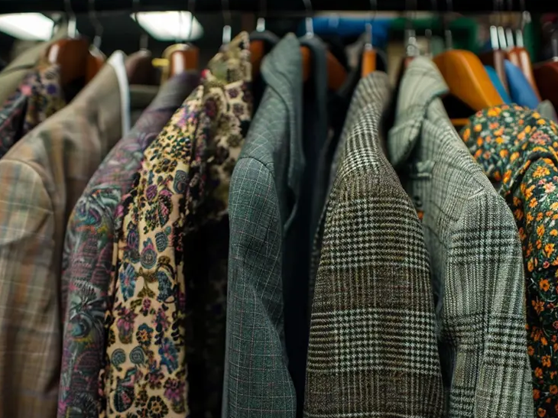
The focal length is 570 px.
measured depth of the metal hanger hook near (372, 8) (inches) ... 26.3
